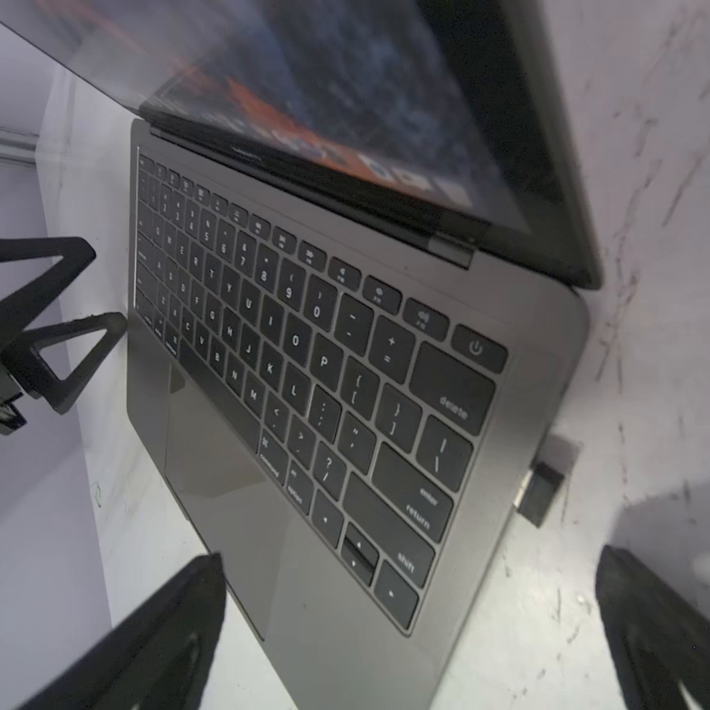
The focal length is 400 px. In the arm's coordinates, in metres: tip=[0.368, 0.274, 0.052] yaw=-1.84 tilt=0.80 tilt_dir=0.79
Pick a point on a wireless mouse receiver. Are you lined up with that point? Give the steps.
Wireless mouse receiver: pixel (541, 486)
Where the gripper would land, going straight down: (473, 525)
Error right in the image ≈ 0.018 m
Error up in the image ≈ 0.015 m
Image right, in the arm's axes = (cos(yaw), sin(yaw)) = (cos(-1.84), sin(-1.84)) = (-0.266, -0.964)
Image up, in the arm's axes = (-sin(yaw), cos(yaw)) = (0.964, -0.266)
Move = error right × image right + error up × image up = 0.018 × (-0.266, -0.964) + 0.015 × (0.964, -0.266) = (0.010, -0.021) m
New position = tip + move = (0.368, 0.274) + (0.010, -0.021) = (0.378, 0.253) m
Length of the move = √(0.010² + (-0.021)²) = 0.023 m
Lined up (within 0.02 m)? 0.023 ≥ 0.02, so no
